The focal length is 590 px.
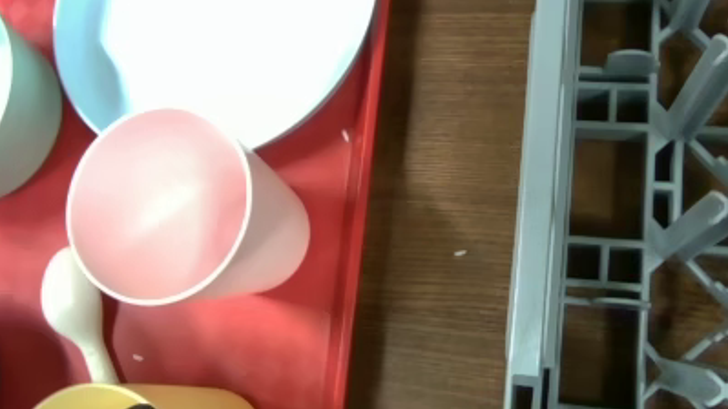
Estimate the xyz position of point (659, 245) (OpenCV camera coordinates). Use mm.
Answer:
(124, 17, 233)

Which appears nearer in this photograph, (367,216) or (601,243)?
(601,243)

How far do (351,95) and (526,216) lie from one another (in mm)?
156

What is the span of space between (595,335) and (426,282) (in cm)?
8.2

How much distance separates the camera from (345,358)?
0.907ft

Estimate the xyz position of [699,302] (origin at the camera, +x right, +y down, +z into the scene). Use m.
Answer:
(0.145, 0.042, 0.237)

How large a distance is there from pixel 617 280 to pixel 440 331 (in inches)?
3.30

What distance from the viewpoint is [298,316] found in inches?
11.61

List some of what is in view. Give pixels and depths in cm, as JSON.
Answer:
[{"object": "plate", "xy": [214, 4], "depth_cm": 34.6}, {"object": "pink cup", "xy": [166, 207], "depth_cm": 28.4}]

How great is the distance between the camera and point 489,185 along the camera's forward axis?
281mm

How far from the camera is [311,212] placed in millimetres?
304

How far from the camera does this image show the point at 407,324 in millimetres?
280

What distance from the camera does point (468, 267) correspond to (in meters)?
0.276

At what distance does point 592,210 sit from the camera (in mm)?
260

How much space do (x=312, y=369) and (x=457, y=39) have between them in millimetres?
180

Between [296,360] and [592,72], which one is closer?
[592,72]

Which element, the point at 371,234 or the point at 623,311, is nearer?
the point at 623,311

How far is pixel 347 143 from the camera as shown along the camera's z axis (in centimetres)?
30.6
